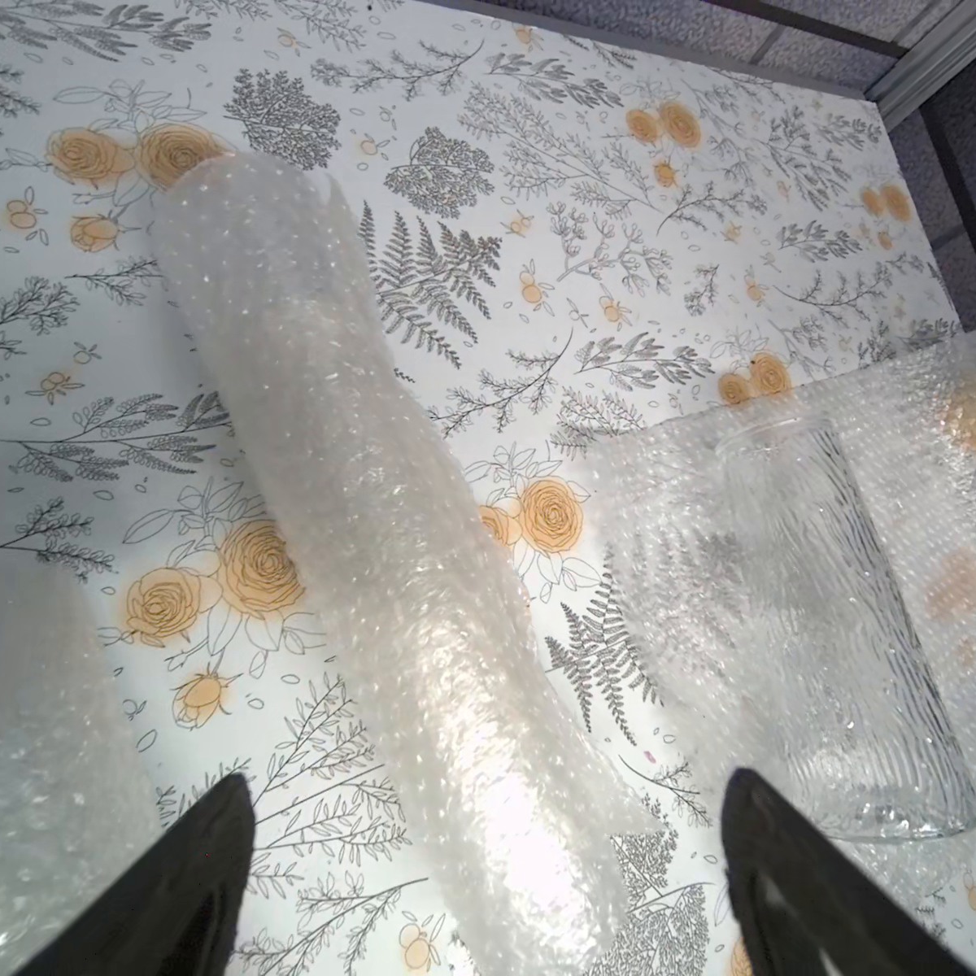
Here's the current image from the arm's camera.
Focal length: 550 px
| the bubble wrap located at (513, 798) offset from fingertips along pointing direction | 6.4 centimeters |
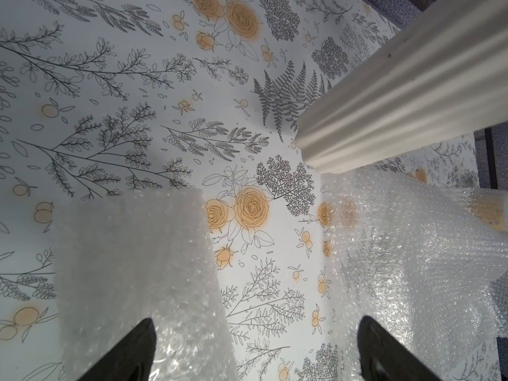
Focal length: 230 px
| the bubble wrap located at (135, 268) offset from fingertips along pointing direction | 2.4 centimeters |
